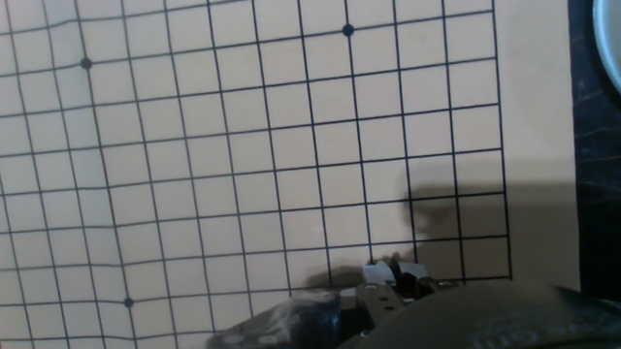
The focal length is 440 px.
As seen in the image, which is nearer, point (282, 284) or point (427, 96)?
point (427, 96)

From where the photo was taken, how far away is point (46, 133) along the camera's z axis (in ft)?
0.826

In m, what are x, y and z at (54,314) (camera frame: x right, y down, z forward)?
(-0.159, 0.084, 0.268)

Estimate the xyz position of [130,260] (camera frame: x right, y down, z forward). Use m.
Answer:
(-0.109, 0.048, 0.257)

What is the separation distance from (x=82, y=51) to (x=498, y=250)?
0.815 feet

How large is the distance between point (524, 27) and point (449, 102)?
0.049m

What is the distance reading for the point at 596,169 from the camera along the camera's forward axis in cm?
22.1

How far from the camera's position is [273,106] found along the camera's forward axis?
235 millimetres

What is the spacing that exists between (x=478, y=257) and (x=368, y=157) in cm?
7.9

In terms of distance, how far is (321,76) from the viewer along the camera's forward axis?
23.0 cm

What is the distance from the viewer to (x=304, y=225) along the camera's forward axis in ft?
0.796

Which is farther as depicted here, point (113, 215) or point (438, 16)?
point (113, 215)

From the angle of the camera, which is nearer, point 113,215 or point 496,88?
point 496,88

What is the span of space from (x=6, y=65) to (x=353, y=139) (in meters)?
0.201

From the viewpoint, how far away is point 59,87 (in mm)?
247

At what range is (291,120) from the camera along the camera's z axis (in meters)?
0.235

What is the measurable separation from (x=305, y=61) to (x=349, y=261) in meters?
0.110

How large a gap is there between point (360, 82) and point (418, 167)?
5.4cm

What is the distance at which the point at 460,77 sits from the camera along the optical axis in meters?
0.222

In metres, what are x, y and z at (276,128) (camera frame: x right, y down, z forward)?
(-0.022, -0.026, 0.237)

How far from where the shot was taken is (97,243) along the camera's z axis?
10.16 inches
